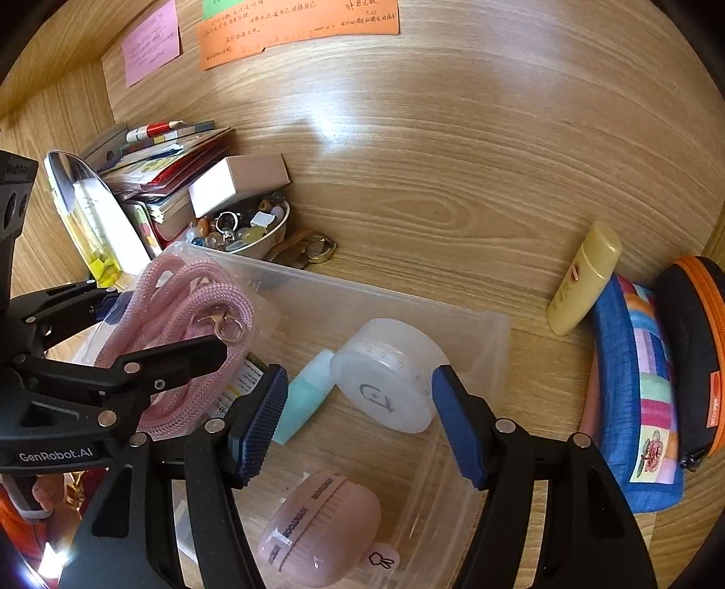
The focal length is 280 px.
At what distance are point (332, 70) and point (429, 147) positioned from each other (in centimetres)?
10.1

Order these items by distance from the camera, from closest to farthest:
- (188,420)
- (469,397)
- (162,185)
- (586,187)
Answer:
(469,397) < (188,420) < (586,187) < (162,185)

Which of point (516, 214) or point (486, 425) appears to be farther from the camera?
point (516, 214)

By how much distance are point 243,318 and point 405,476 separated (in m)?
0.136

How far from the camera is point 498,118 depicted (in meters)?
0.151

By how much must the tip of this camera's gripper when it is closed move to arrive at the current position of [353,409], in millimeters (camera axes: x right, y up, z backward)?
(-4, -36, -48)

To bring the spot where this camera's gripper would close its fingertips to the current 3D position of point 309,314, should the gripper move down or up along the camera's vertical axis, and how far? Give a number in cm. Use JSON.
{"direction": "up", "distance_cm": 2.8}

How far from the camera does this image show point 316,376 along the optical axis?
177 mm

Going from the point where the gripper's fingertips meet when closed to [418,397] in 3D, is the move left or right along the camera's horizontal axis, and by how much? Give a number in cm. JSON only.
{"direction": "right", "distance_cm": 2.6}

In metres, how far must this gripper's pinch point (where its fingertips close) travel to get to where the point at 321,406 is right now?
0.067

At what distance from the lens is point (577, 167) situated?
144 mm

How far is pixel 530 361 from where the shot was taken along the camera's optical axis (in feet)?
0.629

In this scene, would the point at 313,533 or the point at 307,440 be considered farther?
the point at 307,440

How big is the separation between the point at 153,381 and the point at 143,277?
2.85 inches

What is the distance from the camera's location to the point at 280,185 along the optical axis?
0.245 metres

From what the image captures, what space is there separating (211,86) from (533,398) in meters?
0.412

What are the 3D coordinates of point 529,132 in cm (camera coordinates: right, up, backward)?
(12.4, 12.2, -14.6)

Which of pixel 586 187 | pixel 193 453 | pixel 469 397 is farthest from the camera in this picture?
pixel 586 187

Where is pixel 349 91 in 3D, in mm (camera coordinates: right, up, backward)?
(-7, 165, -176)

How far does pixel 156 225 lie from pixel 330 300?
7.99 inches

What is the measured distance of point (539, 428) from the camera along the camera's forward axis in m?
0.154

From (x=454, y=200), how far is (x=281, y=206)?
15.9 cm

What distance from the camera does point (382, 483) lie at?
14.3 centimetres

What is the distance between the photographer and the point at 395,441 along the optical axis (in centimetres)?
16.1

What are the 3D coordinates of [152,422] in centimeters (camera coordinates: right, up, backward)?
(-10.6, -6.2, -10.5)

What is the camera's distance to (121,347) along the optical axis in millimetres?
110

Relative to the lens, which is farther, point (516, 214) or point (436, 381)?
point (516, 214)
